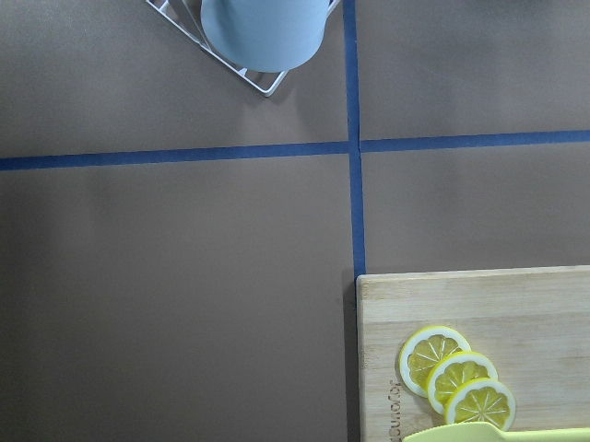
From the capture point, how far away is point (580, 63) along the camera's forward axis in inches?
13.83

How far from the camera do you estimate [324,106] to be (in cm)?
35.1

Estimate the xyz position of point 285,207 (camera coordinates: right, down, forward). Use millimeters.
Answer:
(-8, -13, 355)

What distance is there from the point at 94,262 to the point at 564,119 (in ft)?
1.336

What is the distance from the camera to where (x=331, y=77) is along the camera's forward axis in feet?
1.147

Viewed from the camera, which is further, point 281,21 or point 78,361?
point 78,361

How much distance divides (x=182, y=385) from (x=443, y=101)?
0.321 meters

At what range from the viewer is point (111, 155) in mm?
350

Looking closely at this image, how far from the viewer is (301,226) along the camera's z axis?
35.6cm

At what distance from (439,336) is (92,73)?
1.152ft

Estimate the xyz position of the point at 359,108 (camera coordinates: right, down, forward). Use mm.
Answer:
(52, -95, 351)

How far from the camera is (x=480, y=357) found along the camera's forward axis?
1.120ft

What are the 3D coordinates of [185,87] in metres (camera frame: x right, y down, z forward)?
(-0.089, -0.110, 0.348)

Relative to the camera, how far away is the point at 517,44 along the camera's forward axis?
1.147 ft

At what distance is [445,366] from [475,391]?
3.1 centimetres

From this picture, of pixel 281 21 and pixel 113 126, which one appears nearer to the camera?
pixel 281 21

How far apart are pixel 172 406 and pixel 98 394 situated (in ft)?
0.209

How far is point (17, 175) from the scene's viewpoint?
350 millimetres

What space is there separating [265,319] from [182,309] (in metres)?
0.070

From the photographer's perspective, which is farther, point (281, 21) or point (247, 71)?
point (247, 71)

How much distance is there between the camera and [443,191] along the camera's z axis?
35.6 cm
